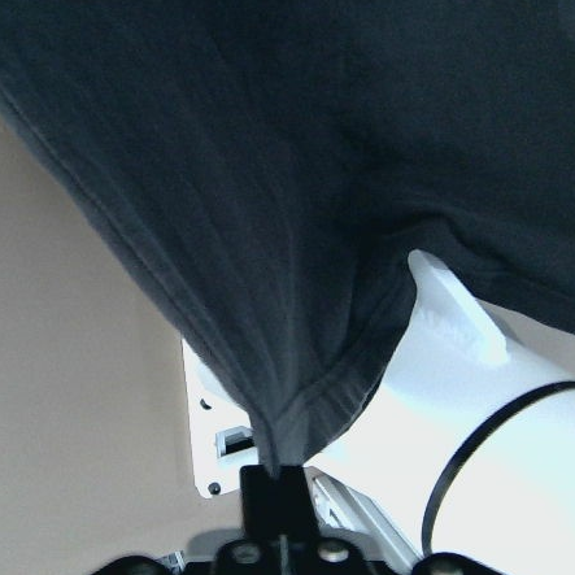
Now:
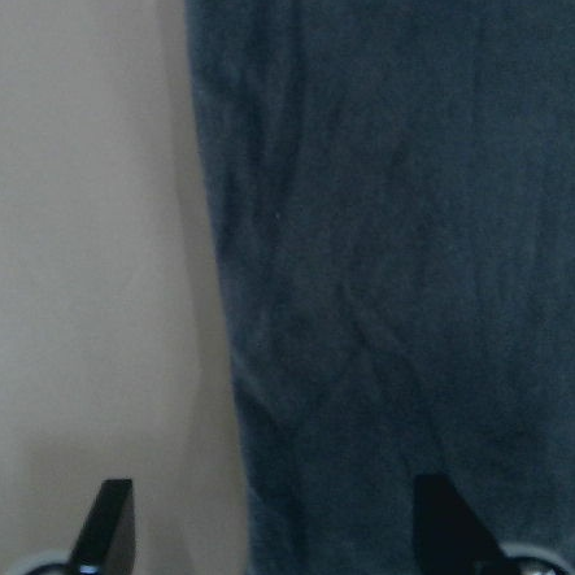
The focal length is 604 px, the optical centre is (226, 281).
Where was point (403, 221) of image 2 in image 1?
out of view
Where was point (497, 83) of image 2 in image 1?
out of view
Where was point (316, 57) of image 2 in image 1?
out of view
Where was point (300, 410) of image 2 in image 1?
out of view
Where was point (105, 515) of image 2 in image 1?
on the gripper
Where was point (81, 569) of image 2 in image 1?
on the gripper
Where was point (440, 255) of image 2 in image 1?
out of view
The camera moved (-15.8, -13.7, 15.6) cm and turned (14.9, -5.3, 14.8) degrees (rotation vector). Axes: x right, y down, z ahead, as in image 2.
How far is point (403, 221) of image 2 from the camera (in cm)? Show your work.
Same point in image 1: out of view, so can't triangulate
Depth ≈ 18.4 cm
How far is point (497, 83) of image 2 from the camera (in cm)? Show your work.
Same point in image 1: out of view, so can't triangulate
Depth ≈ 18.5 cm
